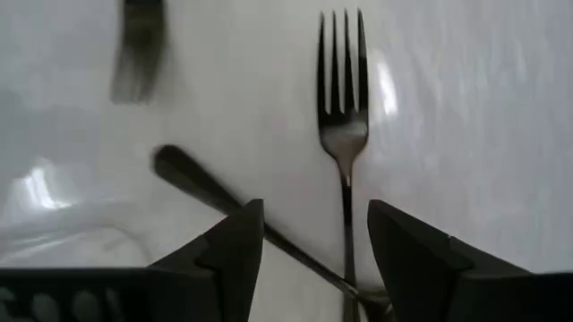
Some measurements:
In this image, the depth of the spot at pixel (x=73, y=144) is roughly 16.5 cm.
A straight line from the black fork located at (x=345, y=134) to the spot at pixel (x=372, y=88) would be 2.7 cm long.
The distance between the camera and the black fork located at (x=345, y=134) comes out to 15.0 cm.
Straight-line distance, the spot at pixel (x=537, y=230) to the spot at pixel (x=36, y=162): 27.7 cm.
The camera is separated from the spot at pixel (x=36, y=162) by 16.8 cm.
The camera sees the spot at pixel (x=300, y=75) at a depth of 15.1 cm.
